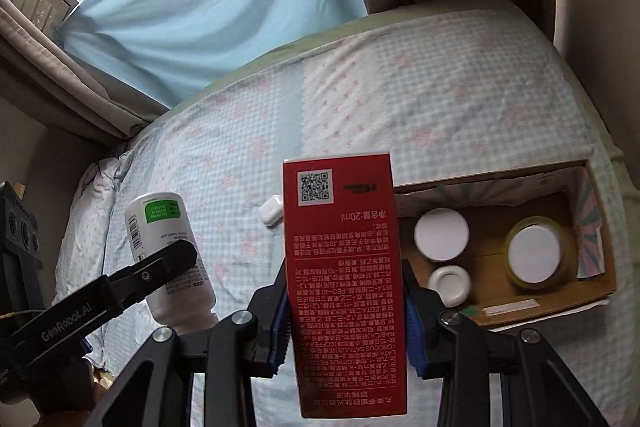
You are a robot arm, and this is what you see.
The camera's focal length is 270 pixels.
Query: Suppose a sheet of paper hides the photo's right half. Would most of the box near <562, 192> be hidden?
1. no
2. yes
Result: 2.
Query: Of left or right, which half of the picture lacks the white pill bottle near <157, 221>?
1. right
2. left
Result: 1.
